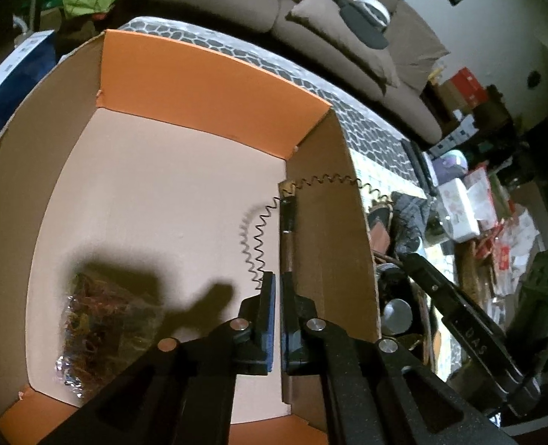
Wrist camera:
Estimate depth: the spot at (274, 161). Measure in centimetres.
roughly 26.2 centimetres

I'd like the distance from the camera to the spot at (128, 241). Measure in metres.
roughly 0.155 metres

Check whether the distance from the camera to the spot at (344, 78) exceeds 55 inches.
nope

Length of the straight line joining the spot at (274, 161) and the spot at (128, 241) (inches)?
roughly 7.0 inches

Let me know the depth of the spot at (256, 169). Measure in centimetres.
roughly 24.4 centimetres

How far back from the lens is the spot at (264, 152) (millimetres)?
roughly 259 millimetres

